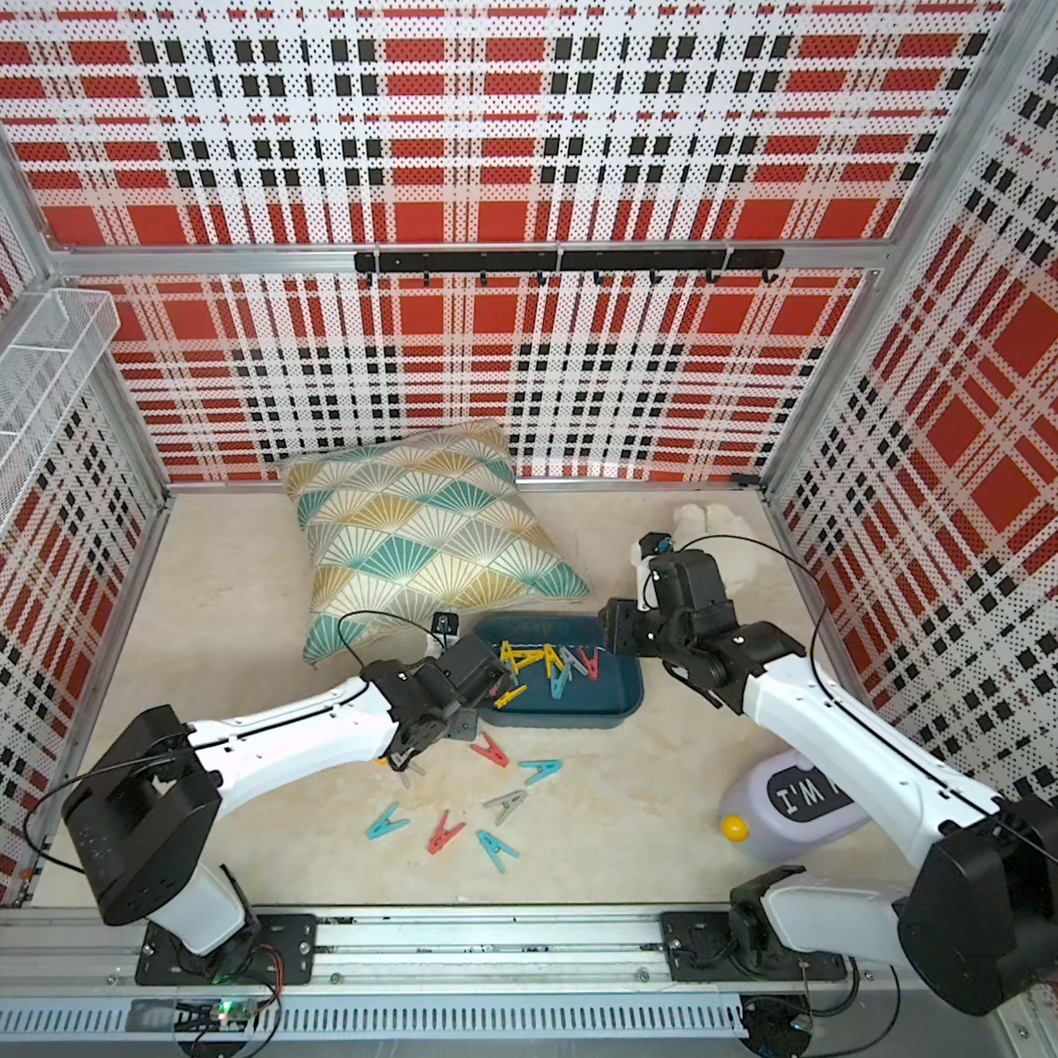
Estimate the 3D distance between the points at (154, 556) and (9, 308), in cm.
44.9
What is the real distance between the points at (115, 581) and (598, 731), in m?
0.851
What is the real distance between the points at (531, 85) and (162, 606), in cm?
92.3
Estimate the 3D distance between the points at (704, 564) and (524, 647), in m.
0.411
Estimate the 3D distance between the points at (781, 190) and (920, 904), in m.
0.847
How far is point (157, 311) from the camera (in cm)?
100.1
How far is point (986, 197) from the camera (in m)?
0.792
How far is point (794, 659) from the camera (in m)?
0.572
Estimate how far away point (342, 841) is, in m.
0.841
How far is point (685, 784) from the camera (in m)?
0.891
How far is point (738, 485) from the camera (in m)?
1.275
